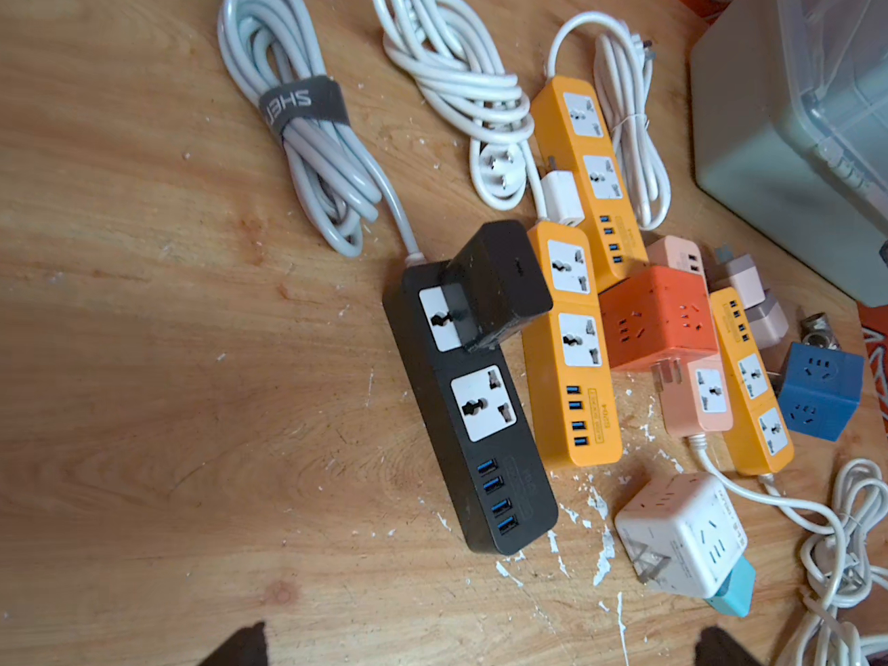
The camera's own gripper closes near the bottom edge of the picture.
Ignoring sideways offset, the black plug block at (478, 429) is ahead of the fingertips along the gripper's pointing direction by 15.2 cm.
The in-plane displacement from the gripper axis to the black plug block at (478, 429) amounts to 0.3 cm to the right and 4.3 cm down.
